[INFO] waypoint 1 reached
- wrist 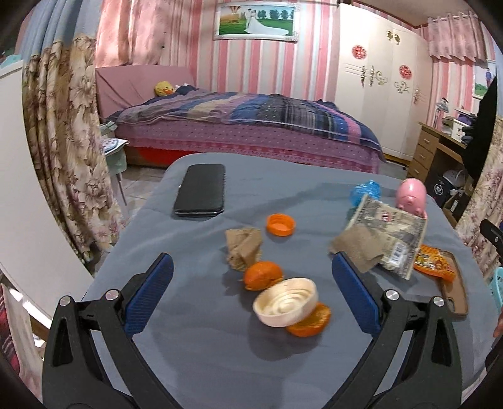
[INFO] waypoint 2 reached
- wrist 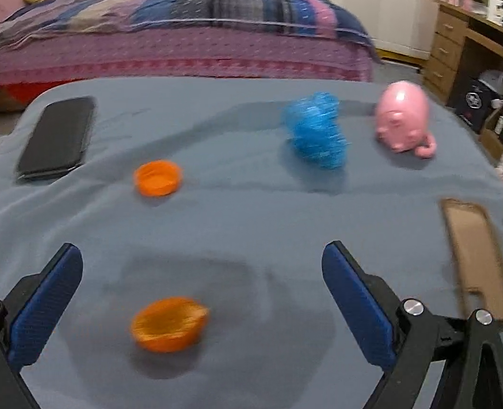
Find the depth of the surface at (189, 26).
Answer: 98.0 cm.
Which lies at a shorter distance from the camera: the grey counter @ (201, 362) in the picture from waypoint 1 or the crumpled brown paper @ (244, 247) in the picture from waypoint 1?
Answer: The grey counter.
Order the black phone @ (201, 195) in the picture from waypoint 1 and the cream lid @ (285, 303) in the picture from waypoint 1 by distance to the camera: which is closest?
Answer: The cream lid.
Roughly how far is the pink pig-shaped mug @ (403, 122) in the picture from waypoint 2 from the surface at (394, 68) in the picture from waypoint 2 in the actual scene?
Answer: 242.5 cm.
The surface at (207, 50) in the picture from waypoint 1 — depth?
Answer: 242.3 cm.
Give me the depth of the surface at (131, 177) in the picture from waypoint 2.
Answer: 27.0 cm.
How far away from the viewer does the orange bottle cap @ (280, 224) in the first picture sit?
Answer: 28.2 cm.
